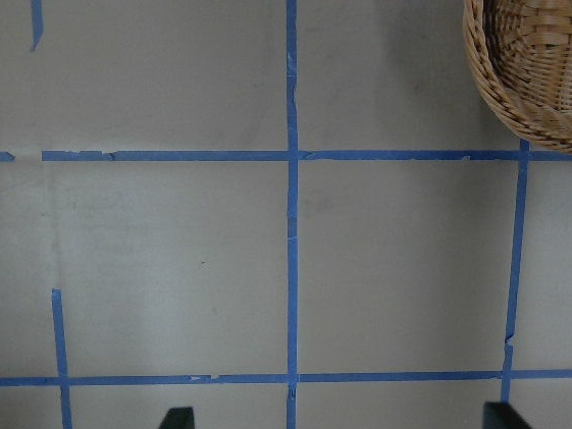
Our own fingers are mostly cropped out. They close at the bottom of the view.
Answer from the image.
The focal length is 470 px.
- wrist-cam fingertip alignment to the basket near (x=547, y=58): 22.4 centimetres right, 20.3 centimetres up
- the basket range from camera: 45.6 centimetres
